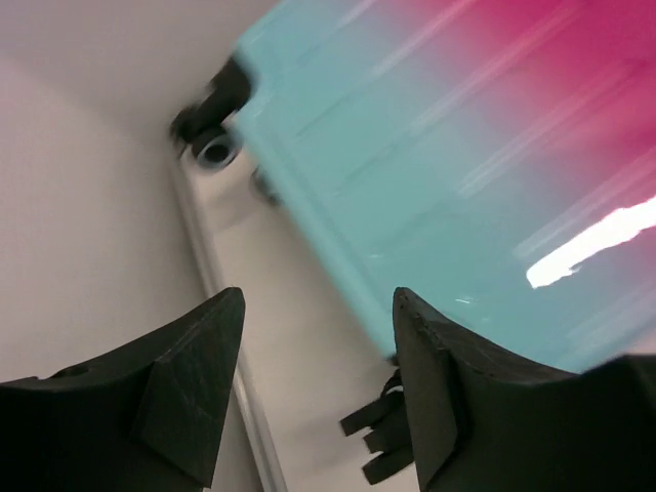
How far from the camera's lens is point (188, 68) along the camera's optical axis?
2.017 ft

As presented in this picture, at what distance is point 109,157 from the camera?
0.63 metres

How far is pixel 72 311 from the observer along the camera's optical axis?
0.46 m

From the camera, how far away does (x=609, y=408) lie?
3.7 centimetres

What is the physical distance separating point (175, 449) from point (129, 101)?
67.1 centimetres

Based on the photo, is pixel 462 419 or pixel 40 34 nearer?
pixel 462 419

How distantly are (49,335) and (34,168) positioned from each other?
0.713ft

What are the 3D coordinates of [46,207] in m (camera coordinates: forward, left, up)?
(0.487, 0.350, 0.054)

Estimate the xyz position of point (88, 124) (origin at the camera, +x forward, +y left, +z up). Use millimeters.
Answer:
(619, 378, 198)

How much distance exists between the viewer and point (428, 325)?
0.10m

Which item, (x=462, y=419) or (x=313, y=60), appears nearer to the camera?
(x=462, y=419)

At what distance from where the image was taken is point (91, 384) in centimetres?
6.1

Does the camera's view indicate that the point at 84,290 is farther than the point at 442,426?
Yes

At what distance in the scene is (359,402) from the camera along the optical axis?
0.48 m

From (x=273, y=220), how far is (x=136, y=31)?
0.31 meters

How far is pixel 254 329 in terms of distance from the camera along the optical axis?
21.33 inches

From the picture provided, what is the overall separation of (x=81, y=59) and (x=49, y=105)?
0.272ft
